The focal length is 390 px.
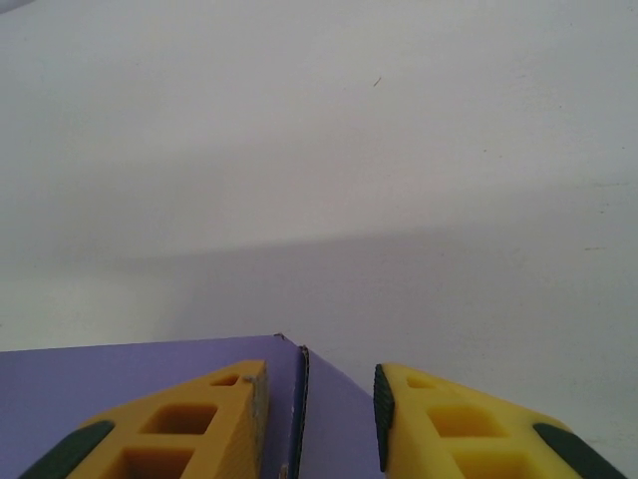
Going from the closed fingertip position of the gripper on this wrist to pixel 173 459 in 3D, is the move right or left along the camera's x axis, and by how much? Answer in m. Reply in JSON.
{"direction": "left", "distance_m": 0.024}

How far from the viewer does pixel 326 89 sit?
0.270 meters

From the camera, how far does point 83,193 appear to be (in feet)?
1.067

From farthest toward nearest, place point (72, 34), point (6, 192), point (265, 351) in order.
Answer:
point (72, 34) → point (6, 192) → point (265, 351)

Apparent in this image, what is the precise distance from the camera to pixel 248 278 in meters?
0.235

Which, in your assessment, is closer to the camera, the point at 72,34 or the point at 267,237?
the point at 267,237

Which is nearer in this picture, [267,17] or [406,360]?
[406,360]

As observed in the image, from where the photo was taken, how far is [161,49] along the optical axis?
365 millimetres

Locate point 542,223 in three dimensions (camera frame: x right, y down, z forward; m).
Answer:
(0.107, -0.008, 0.187)

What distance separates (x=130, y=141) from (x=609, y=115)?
1.105 feet

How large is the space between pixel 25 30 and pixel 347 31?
1.538 ft

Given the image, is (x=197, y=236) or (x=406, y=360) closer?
(x=406, y=360)

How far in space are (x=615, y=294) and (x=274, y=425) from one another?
15.6cm

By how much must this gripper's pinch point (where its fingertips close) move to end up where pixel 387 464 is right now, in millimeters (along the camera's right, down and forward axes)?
(13, 12, -12)

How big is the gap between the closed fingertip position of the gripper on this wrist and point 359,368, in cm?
10.4

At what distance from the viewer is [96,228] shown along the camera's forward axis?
302mm

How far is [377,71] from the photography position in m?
0.260

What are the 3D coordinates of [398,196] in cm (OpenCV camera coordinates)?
(4.3, -2.4, 22.0)

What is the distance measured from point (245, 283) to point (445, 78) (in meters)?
0.175

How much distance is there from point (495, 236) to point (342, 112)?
0.127 m

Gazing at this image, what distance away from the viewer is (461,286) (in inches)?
7.47

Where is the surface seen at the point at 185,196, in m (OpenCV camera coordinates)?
(-0.098, -0.031, 0.280)

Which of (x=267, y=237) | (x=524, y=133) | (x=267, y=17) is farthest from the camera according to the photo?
(x=267, y=17)

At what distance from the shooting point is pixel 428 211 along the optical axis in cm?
21.0

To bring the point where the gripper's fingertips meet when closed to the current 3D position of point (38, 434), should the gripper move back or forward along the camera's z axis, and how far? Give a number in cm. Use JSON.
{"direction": "forward", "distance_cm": 2.8}

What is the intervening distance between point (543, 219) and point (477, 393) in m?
0.142

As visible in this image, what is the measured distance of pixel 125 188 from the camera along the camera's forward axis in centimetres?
30.8
